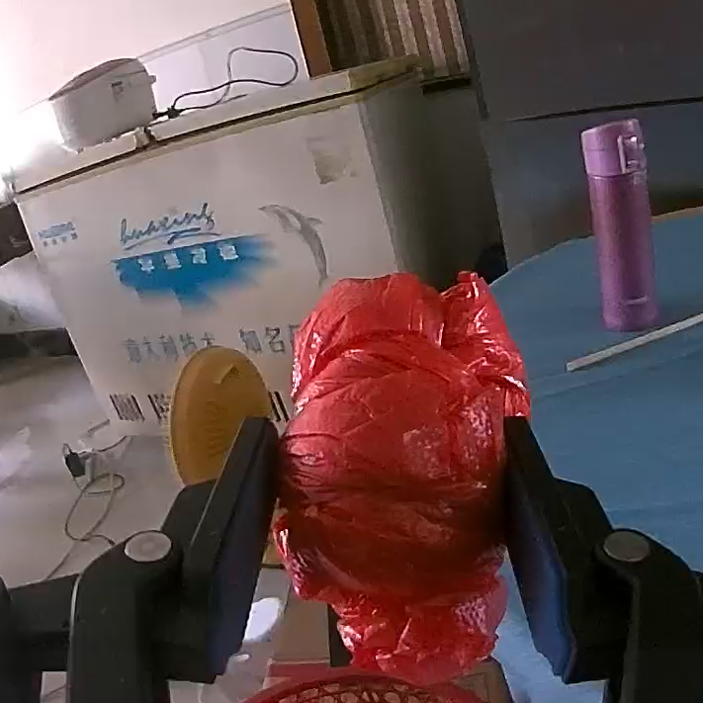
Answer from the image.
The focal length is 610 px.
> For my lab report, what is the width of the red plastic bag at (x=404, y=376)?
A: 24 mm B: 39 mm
B: 39 mm
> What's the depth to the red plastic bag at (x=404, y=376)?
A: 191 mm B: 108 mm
B: 108 mm
